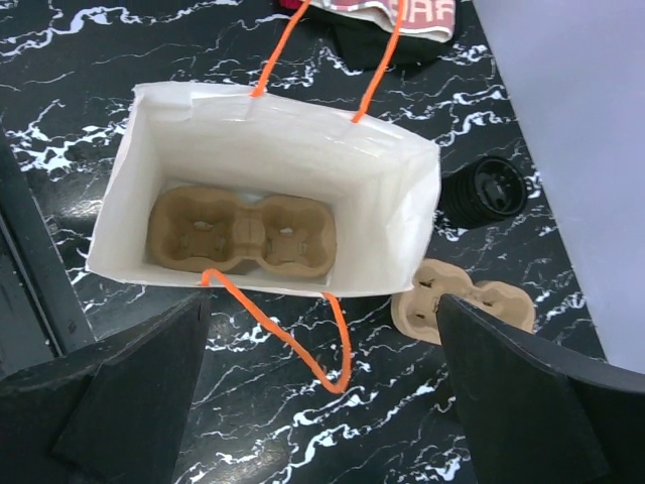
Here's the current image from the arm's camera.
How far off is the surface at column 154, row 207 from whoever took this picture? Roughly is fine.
430 millimeters.
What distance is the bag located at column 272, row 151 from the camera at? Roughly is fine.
352 millimeters.
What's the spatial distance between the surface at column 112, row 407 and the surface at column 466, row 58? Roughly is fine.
710 millimeters.
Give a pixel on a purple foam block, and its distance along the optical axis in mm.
I don't see the purple foam block anywhere in the frame.
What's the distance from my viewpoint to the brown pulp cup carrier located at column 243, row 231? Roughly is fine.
450 millimeters.
